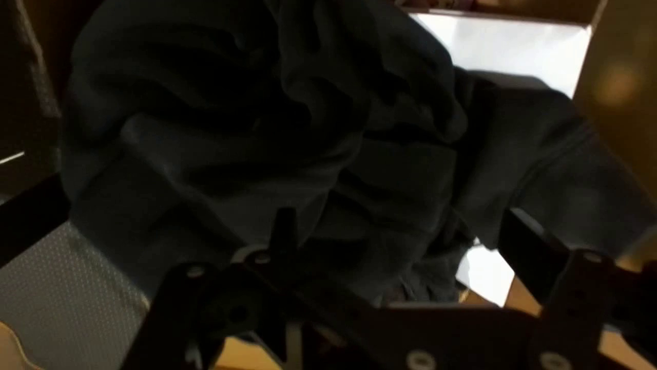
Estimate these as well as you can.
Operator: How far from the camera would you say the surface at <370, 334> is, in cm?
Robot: 7.6 cm
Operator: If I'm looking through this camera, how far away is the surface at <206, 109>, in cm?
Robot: 24.6 cm
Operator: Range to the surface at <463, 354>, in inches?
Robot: 3.2 in
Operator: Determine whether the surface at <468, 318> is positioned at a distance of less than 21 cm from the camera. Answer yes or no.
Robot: Yes
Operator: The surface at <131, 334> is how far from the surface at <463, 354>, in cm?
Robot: 184.9 cm
